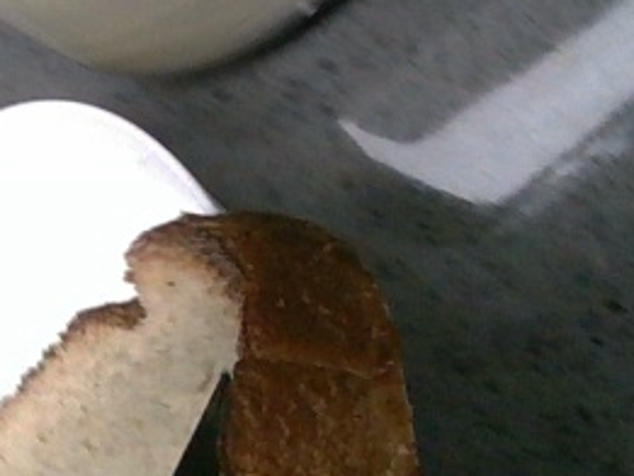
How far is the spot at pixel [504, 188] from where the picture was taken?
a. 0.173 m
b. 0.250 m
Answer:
a
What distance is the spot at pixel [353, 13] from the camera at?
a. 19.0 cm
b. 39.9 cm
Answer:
a
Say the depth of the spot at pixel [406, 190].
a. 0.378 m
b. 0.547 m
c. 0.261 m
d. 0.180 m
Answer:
d
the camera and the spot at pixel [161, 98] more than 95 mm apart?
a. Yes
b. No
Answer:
a
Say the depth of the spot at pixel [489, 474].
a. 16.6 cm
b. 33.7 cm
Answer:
a
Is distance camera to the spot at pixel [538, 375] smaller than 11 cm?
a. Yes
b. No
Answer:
b
